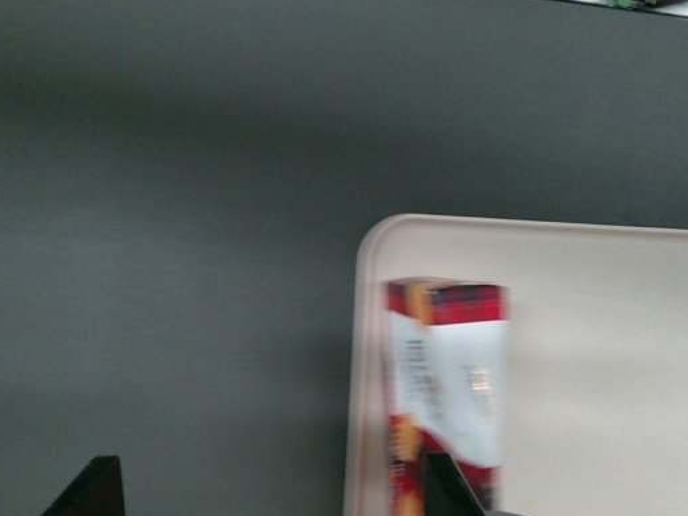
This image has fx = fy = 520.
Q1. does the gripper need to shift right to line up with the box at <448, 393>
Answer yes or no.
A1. yes

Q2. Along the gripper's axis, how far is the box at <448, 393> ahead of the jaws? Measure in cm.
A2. 9.3 cm

